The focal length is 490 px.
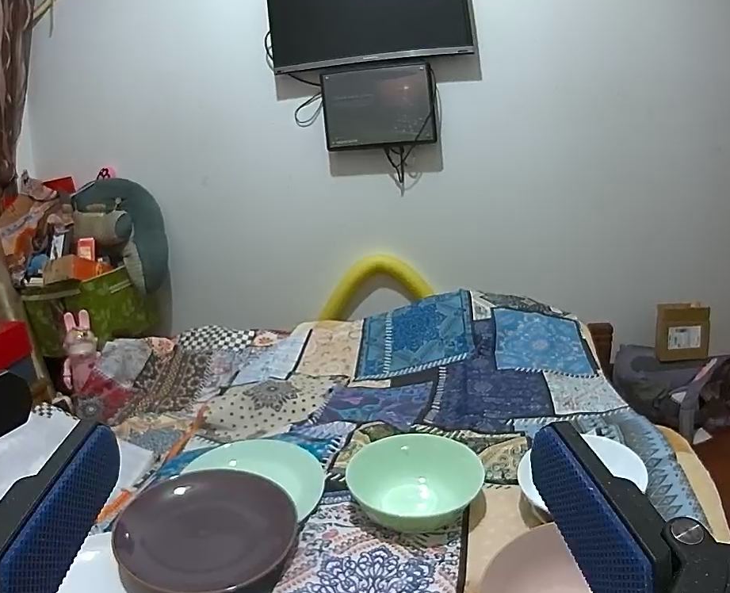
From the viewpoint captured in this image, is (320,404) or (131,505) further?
(320,404)

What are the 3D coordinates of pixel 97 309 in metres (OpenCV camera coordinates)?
(-0.986, 0.050, 1.620)

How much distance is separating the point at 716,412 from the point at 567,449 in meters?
1.793

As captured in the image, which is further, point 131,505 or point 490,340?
point 490,340

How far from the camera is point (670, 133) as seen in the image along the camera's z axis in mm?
1510

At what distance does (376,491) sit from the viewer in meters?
0.513

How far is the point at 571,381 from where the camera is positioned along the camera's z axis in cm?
79.5

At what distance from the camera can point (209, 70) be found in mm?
1738

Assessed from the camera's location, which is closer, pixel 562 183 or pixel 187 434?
pixel 187 434

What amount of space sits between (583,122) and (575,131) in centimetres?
4.9

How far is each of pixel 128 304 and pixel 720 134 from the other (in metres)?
2.442

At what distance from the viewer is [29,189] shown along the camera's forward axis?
74.59 inches

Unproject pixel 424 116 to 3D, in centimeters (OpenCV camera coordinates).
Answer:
(21.1, -61.3, 159.9)

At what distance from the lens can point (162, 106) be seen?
5.931 ft

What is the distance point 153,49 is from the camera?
1742 mm

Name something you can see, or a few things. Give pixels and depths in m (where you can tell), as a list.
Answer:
- green bowl [414,491]: 0.522 m
- bed [496,384]: 0.786 m
- green plate [274,467]
- dark plate [206,533]: 0.446 m

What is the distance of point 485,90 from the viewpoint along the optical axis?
160.2 cm

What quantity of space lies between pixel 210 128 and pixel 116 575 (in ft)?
5.730
